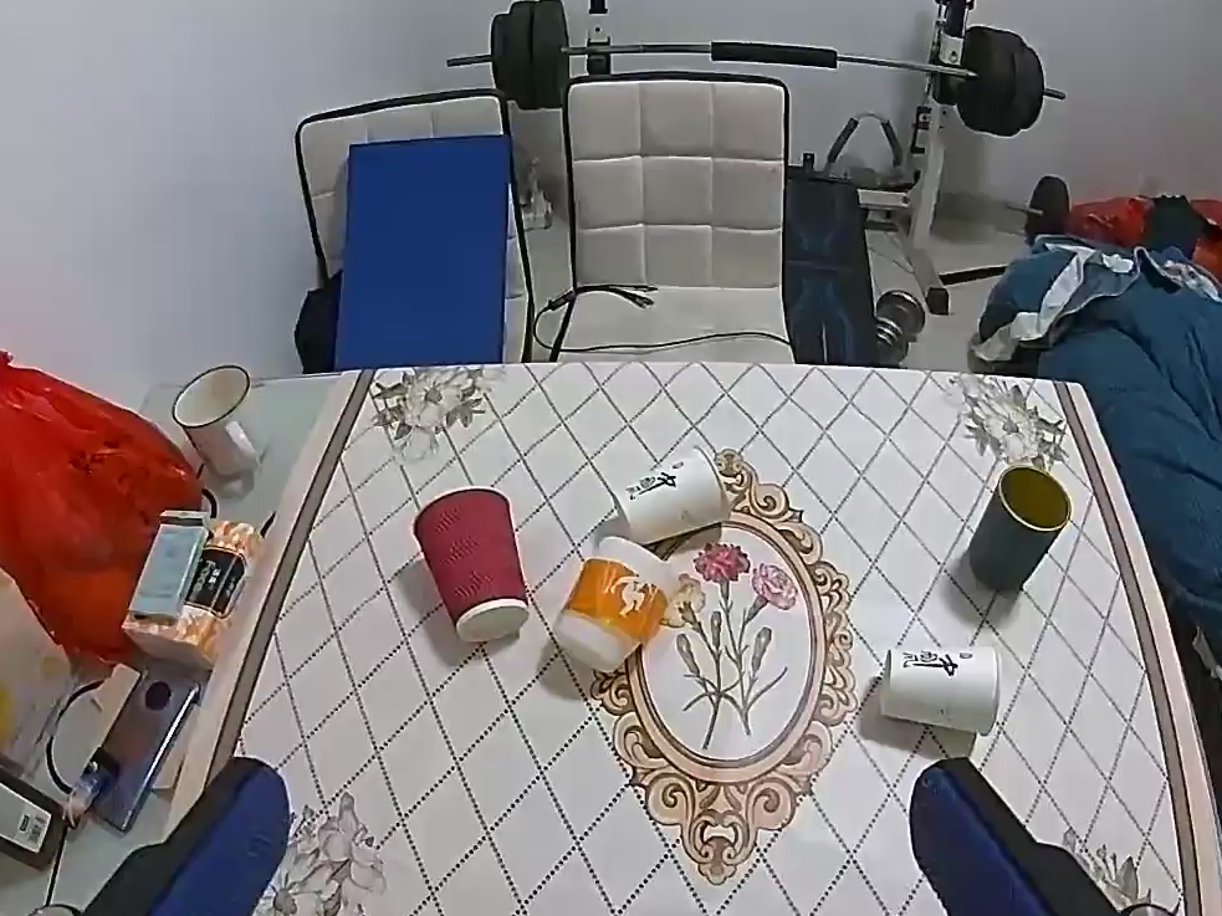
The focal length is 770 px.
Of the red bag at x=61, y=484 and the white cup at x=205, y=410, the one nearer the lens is the red bag.
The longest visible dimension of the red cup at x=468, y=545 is 12.6 cm.
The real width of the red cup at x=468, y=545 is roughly 7.2 cm.
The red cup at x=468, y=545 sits 61.9 cm from the camera.
